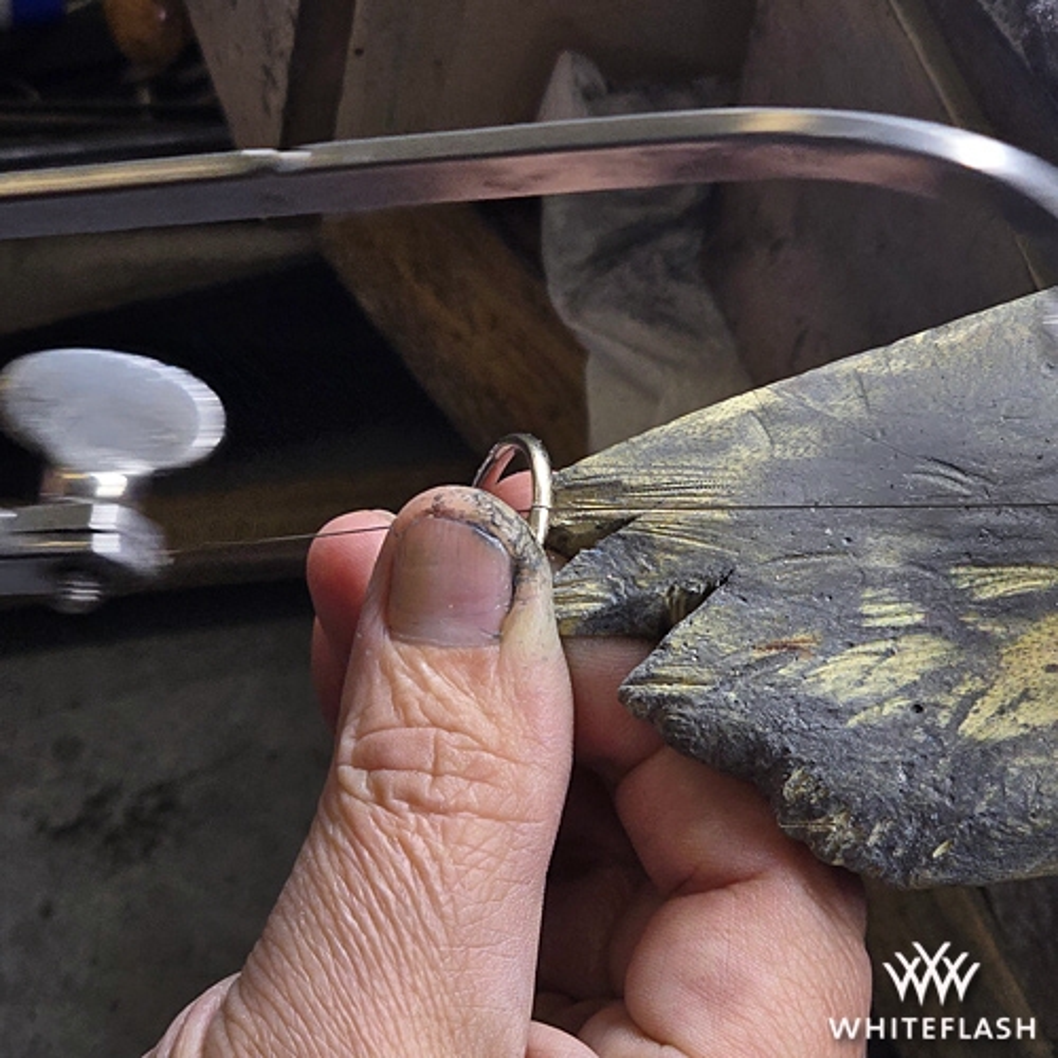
> Depth of the gold ring located at x=534, y=470 from the viewer?
a: 19.5 centimeters b: 50.9 centimeters c: 31.5 centimeters
a
